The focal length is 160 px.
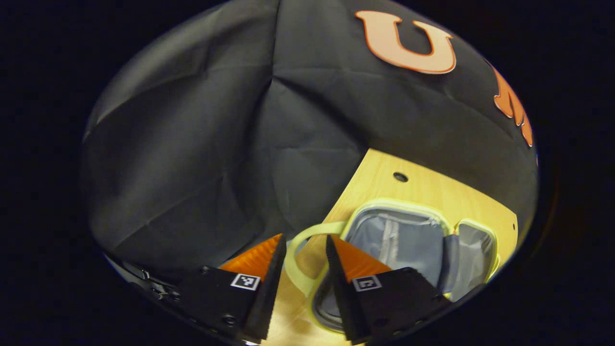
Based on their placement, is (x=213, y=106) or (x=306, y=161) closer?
(x=213, y=106)

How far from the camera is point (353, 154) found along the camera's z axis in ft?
2.044

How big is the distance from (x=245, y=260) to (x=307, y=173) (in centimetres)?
57.2

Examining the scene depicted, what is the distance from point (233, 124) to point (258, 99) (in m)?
0.135

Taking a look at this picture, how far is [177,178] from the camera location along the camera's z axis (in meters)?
0.337

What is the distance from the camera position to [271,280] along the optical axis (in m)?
0.068

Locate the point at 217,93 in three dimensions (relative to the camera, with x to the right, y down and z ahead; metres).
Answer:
(-0.265, -0.274, 0.340)

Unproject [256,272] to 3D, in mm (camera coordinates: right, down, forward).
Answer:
(-31, 68, 72)

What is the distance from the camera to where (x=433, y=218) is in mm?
234

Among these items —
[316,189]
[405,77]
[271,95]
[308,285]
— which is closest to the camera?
[308,285]

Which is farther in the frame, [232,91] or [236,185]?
[236,185]

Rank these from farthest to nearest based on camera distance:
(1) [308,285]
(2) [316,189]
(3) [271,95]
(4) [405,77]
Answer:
(2) [316,189] > (3) [271,95] > (4) [405,77] > (1) [308,285]

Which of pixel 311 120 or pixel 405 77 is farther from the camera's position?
pixel 311 120

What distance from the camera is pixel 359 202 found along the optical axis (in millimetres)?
356

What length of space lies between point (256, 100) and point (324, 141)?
0.313 metres

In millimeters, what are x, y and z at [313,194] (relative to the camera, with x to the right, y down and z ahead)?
(33, 102, 710)

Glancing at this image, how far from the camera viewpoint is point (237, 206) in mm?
564

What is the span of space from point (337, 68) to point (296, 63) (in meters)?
0.150

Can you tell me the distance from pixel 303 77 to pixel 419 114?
1.356ft

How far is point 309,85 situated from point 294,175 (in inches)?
16.24

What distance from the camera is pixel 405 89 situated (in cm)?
32.1

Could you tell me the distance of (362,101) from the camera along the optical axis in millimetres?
431

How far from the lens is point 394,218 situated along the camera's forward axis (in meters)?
0.264
